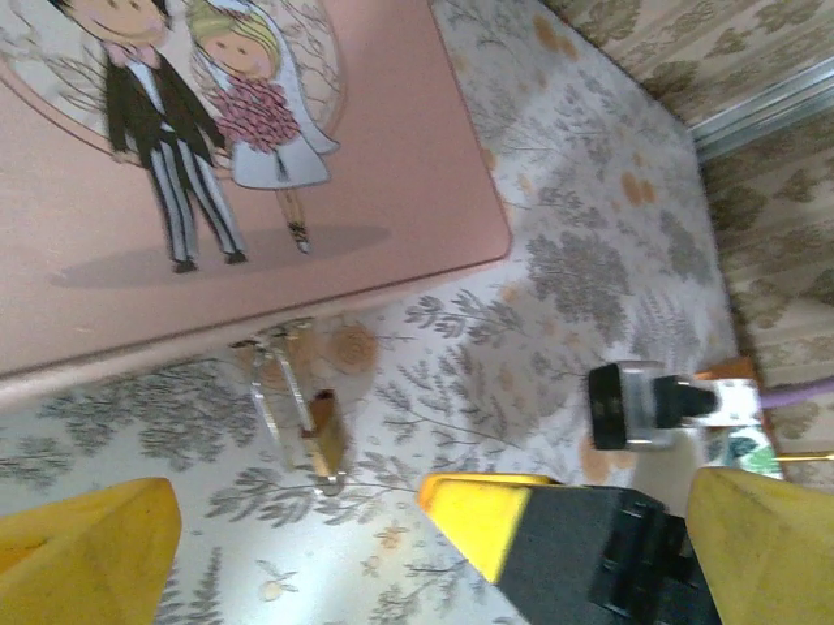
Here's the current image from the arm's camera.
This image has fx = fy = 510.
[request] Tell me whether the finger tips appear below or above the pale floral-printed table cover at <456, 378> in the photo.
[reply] Below.
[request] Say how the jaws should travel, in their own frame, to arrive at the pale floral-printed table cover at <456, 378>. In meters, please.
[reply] Right: 0.019 m, down: 0.100 m and forward: 0.193 m.
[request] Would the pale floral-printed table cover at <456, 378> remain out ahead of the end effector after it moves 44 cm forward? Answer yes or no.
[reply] No.
